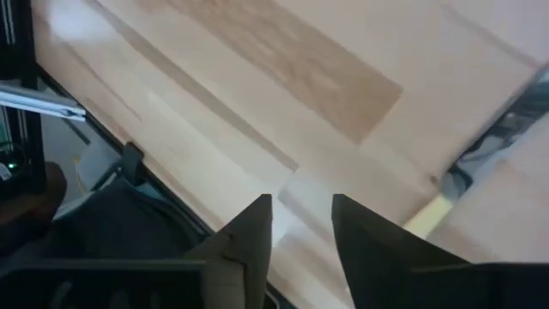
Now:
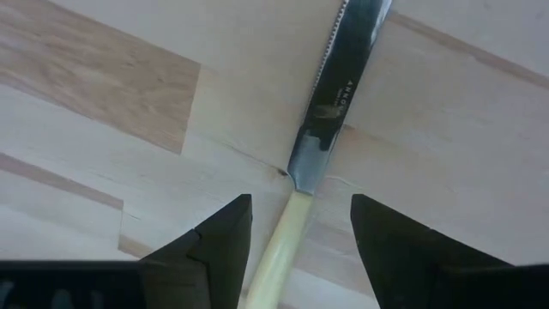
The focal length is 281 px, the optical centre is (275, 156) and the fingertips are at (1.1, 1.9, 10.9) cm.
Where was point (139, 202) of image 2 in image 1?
[310, 169]
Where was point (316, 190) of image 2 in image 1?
[456, 201]
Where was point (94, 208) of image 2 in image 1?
[276, 164]
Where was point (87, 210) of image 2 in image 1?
[270, 165]
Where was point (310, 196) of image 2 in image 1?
[450, 204]
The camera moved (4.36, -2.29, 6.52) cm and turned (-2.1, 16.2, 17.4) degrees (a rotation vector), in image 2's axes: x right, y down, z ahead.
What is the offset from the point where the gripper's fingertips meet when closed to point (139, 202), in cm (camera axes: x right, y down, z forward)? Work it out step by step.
Match in image 1: (310, 169)
Lens distortion: small
Without the rotation = (310, 169) rotated by (2.1, -16.2, -17.4) degrees = (232, 160)
Disparity in x = 232 - 139 = 93 px
Pixels from centre = 232 - 275 = -43 px
Depth = (focal length * move right - pixels from centre * move ahead) / disparity = (281 * 4.36 - (-43) * 6.52) / 93 = (1225.16 - (-280.36)) / 93 = 1505.52 / 93 = 16.2 cm
Right of the camera = (x - centre x) * depth / focal length = (139 - 275) * 16.2 / 281 = -7.8 cm
Down from the camera = (y - centre y) * depth / focal length = (202 - 156) * 16.2 / 281 = 2.7 cm
Offset = (right, down, depth) - fingertips = (-7.8, 2.7, 16.2) - (1.1, 1.9, 10.9) = (-8.9, 0.8, 5.3) cm
Is that point where the fingertips would close? no
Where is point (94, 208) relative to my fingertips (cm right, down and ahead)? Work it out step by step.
Match in image 1: (276, 164)
Lens distortion: small
Without the rotation = (276, 164) rotated by (2.1, -16.2, -17.4) degrees = (197, 166)
Disparity in x = 197 - 94 = 103 px
Pixels from centre = 197 - 275 = -78 px
Depth = (focal length * move right - pixels from centre * move ahead) / disparity = (281 * 4.36 - (-78) * 6.52) / 103 = (1225.16 - (-508.56)) / 103 = 1733.72 / 103 = 16.8 cm
Right of the camera = (x - centre x) * depth / focal length = (94 - 275) * 16.8 / 281 = -10.8 cm
Down from the camera = (y - centre y) * depth / focal length = (208 - 156) * 16.8 / 281 = 3.1 cm
Offset = (right, down, depth) - fingertips = (-10.8, 3.1, 16.8) - (1.1, 1.9, 10.9) = (-11.9, 1.2, 5.9) cm
Is that point where the fingertips would close? no
